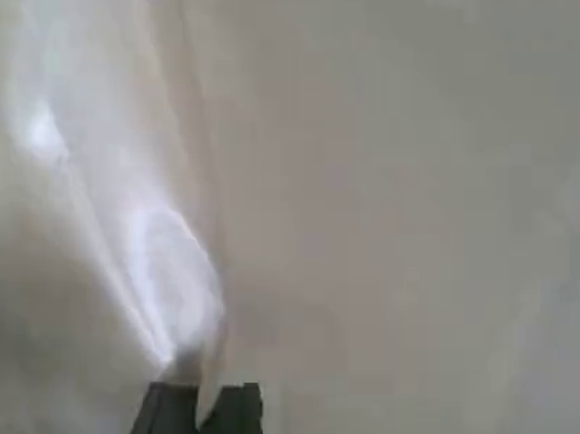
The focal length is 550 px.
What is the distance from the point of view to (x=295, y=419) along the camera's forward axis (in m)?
0.224

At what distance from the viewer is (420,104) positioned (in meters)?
0.237

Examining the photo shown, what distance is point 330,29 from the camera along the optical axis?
22.2 cm

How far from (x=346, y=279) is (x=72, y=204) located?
0.111 metres

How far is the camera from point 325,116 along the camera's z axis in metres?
0.222

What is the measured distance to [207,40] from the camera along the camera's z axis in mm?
205

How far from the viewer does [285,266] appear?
0.219 m

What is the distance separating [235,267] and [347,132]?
0.071 m

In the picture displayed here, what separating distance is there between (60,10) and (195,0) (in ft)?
0.158

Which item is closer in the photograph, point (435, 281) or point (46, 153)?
point (46, 153)

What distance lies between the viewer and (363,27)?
22.6 centimetres

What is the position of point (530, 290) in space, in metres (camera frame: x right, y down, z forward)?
(0.109, 0.034, 0.261)

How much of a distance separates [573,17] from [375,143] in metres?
0.112

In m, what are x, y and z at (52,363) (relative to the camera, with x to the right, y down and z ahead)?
(-0.085, 0.052, 0.189)

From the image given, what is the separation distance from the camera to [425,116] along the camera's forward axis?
0.780 feet

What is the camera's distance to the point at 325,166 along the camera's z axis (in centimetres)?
22.3

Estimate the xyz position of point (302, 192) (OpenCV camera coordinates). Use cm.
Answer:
(0.4, -1.0, 22.1)

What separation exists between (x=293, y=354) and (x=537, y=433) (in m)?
0.132

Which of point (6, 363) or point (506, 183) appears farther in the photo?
point (506, 183)

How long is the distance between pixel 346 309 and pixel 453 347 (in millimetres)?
56

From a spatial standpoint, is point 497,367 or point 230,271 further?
point 497,367
